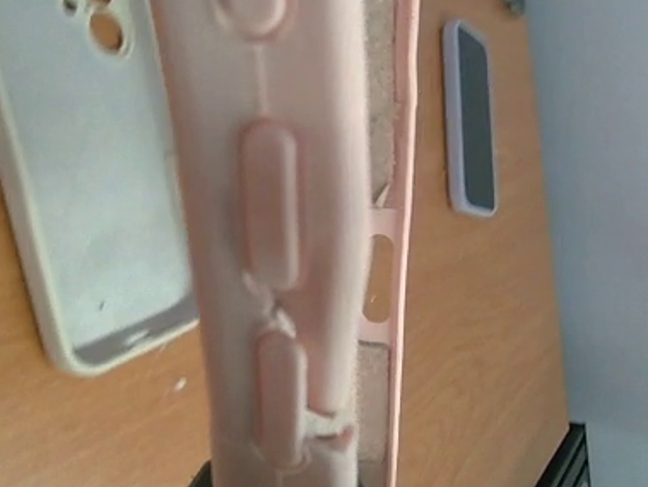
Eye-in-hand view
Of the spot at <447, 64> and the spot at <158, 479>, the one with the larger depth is the spot at <447, 64>.
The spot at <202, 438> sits 11 in from the camera.
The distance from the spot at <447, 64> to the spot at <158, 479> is 15 in.
